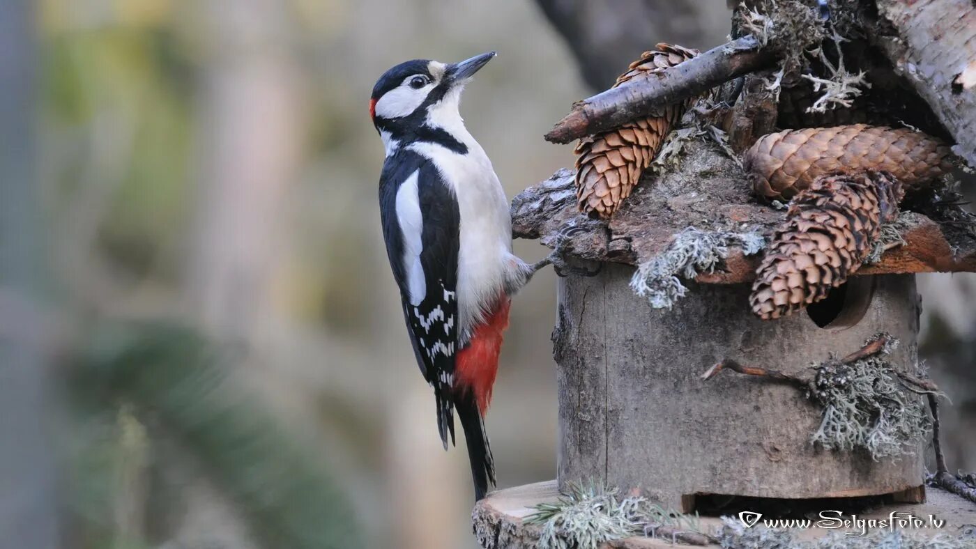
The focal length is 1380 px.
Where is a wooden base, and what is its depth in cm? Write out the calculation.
Position in the image: (717, 415)
Opposite edges: (556, 380), (922, 442)
Span in pixels = √((922 − 556)² + (442 − 380)²) = 371 px
Actual span ≈ 16.5 cm
Depth = focal length × actual span ÷ span in pixels = 1380 × 16.5 ÷ 371 = 61.4 cm
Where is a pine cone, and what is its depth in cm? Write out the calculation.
Position in the image: (842, 155)
Opposite edges: (743, 161), (949, 151)
Span in pixels = √((949 − 743)² + (161 − 151)²) = 206 px
Actual span ≈ 9.0 cm
Depth = focal length × actual span ÷ span in pixels = 1380 × 9.0 ÷ 206 = 60.3 cm
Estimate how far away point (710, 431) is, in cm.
61.0
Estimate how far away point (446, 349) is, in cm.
79.7
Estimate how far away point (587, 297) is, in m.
0.65
